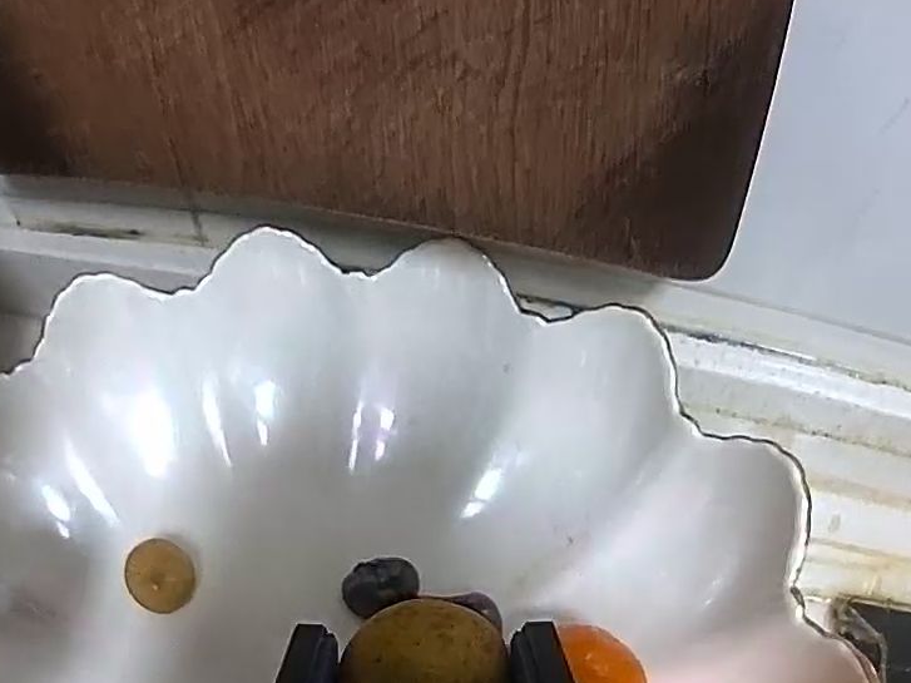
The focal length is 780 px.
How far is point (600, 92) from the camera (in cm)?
15.9
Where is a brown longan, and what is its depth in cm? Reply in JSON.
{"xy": [425, 676], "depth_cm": 10.9}
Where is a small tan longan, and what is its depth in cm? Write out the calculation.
Location: (162, 575)
Edge pixels: (133, 548), (188, 603)
Size in pixels = sqrt((188 - 133)^2 + (603 - 548)^2) = 78 px
True size ≈ 2.4 cm
Depth = focal length * true size / size in pixels = 780 * 2.4 / 78 = 24.0 cm
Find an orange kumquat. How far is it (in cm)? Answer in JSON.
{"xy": [607, 679], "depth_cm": 17.7}
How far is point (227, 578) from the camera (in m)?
0.237
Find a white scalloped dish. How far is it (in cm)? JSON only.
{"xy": [287, 429], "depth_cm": 25.5}
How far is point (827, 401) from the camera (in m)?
0.235
